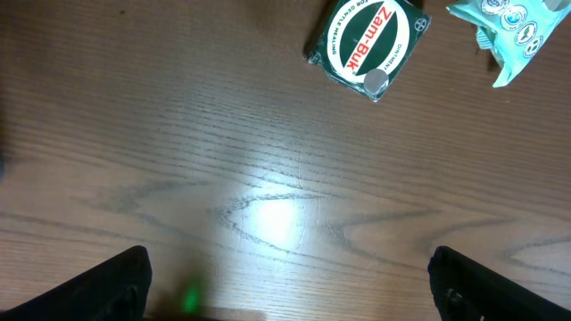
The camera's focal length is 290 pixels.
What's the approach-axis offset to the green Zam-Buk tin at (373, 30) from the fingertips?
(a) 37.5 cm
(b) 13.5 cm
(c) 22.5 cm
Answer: (b)
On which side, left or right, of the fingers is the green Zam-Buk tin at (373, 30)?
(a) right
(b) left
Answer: (a)
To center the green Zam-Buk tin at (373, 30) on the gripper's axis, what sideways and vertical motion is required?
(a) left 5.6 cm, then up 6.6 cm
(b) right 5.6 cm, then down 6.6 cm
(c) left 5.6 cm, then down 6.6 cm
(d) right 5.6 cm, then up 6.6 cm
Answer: (d)
